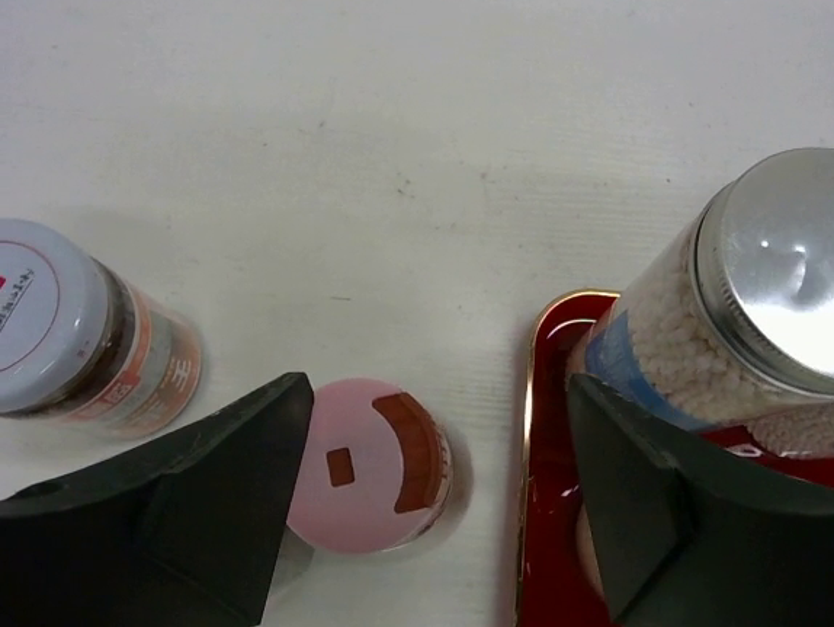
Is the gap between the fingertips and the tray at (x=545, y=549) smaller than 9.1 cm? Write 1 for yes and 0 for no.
0
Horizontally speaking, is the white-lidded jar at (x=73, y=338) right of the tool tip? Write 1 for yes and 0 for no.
0
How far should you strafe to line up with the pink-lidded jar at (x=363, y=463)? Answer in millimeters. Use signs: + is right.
-19
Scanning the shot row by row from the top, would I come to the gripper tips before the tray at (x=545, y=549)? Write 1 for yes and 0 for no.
1
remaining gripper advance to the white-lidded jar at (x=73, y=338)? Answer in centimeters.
2.3
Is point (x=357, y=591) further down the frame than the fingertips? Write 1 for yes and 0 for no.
1
